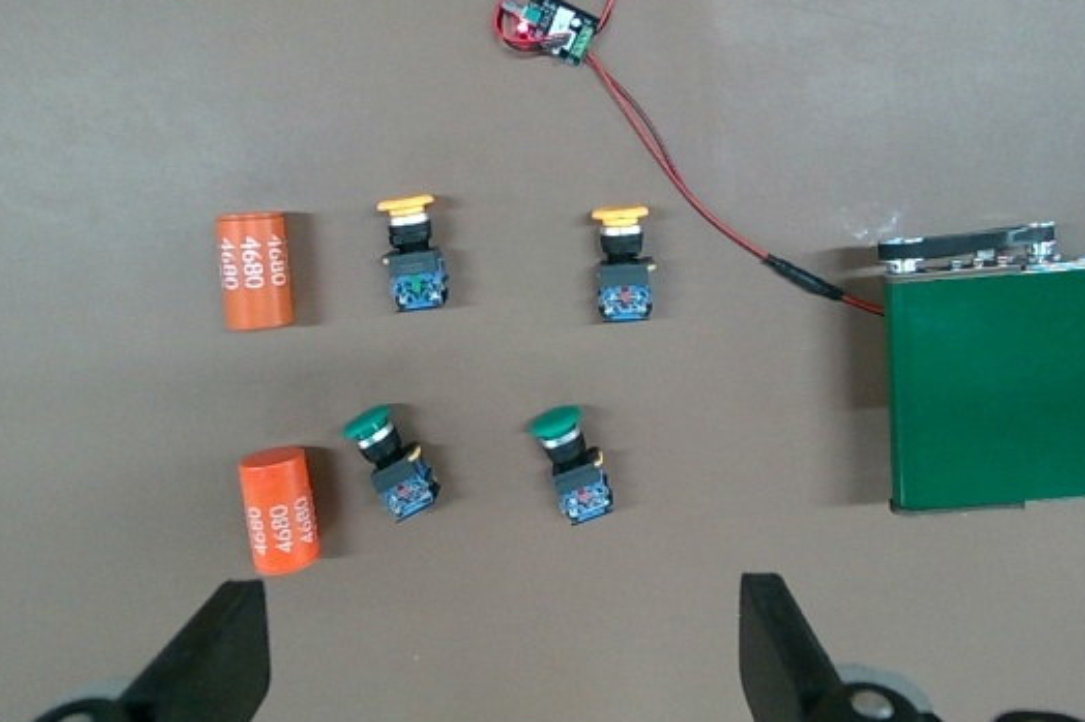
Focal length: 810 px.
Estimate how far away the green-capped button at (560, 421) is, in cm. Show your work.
True span ≈ 3.7 cm
Endpoints: (535, 434), (581, 411)
Apparent span = sqrt((581 - 535)^2 + (434 - 411)^2) = 51 px
Distance from the camera = focal length * true span / apparent span = 810 * 3.7 / 51 = 58.8 cm
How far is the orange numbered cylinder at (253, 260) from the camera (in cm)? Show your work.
True span ≈ 7.8 cm
Endpoints: (249, 214), (260, 327)
Apparent span = sqrt((260 - 249)^2 + (327 - 214)^2) = 114 px
Distance from the camera = focal length * true span / apparent span = 810 * 7.8 / 114 = 55.4 cm
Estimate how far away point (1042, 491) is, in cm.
50.6
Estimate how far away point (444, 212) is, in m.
0.575
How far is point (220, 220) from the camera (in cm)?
54.4
